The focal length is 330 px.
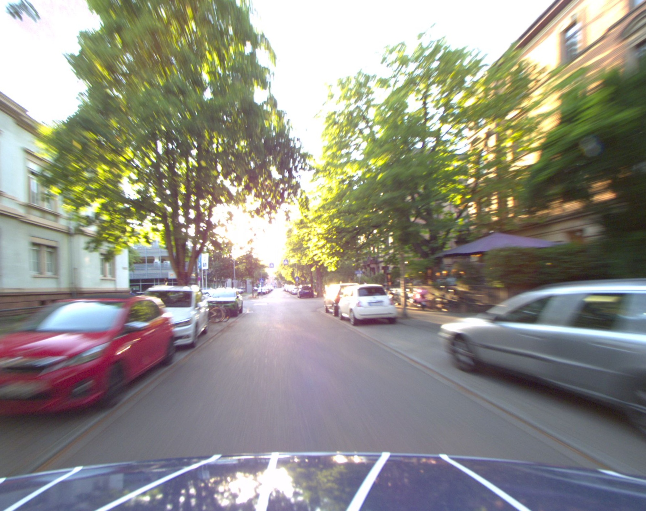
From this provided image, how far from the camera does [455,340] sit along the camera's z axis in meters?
5.67

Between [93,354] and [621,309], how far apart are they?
19.0ft

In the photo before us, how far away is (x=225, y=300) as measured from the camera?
17349 millimetres

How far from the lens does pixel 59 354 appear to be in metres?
3.44

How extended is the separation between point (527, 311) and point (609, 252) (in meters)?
6.16

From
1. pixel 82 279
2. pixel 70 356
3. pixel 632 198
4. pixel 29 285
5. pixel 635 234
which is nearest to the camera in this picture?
pixel 70 356

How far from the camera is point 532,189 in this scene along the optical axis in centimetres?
952

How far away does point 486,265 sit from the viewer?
1335 centimetres

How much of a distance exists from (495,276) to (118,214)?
15.0 metres

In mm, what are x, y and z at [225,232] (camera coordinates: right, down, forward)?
(-5229, -1129, 16615)

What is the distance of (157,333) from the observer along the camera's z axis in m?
5.48

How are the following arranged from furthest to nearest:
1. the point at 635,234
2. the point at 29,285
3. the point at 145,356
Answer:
the point at 29,285, the point at 635,234, the point at 145,356

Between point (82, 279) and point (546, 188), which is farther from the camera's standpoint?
point (82, 279)

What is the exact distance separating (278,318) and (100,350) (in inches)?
505

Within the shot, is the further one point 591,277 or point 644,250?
point 591,277

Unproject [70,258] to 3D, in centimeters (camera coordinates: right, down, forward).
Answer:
(-1460, 12, 1690)

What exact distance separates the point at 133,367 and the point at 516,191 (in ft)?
64.2

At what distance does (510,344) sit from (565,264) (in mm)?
9855

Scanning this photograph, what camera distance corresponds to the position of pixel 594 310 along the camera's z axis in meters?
4.02

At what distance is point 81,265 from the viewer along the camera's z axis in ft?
56.3

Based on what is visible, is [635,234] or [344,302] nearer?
[635,234]

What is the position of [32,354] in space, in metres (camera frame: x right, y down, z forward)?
(-3.54, 1.18, 3.38)

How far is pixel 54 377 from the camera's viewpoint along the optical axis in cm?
313
